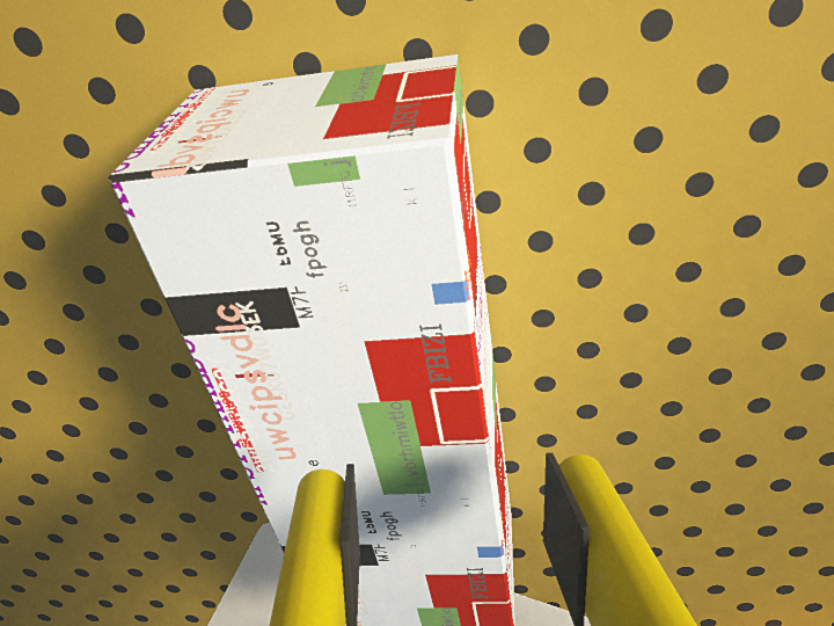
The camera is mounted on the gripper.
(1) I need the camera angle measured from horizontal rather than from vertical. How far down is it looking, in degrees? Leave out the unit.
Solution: 52
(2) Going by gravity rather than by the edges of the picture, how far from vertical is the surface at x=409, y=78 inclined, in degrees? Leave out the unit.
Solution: 0
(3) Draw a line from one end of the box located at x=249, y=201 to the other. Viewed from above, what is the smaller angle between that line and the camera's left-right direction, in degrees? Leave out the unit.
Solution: 81
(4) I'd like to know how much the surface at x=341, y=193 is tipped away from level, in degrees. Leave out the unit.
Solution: 0
